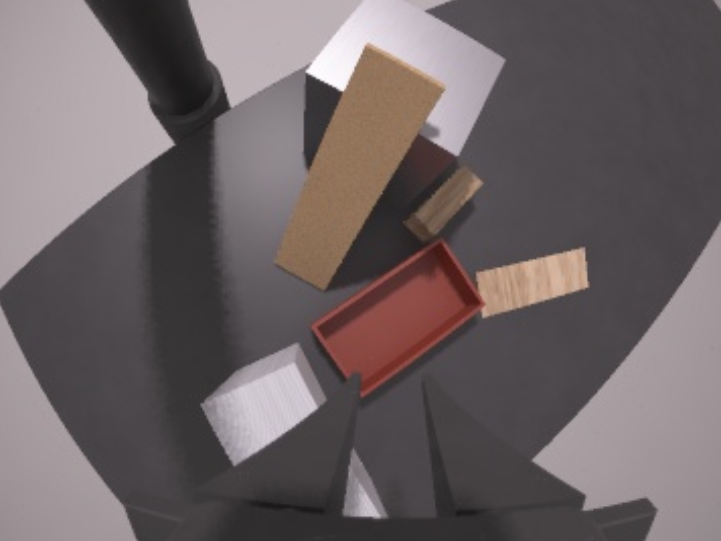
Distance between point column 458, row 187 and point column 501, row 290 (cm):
13 cm
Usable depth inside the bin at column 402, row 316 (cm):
4 cm
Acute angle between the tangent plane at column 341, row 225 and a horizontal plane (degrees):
57 deg
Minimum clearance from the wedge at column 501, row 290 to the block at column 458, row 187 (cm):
7 cm
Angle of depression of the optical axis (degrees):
81 deg
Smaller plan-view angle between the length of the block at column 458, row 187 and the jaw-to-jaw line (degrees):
47 deg
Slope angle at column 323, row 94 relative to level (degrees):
89 deg
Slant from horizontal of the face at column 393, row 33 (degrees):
0 deg
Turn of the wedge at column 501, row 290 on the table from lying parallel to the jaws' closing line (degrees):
13 deg
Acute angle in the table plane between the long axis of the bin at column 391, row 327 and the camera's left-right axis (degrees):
34 deg
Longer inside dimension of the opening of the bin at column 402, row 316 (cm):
15 cm
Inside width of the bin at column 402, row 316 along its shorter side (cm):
8 cm
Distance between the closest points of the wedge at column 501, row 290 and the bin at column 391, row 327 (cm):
1 cm
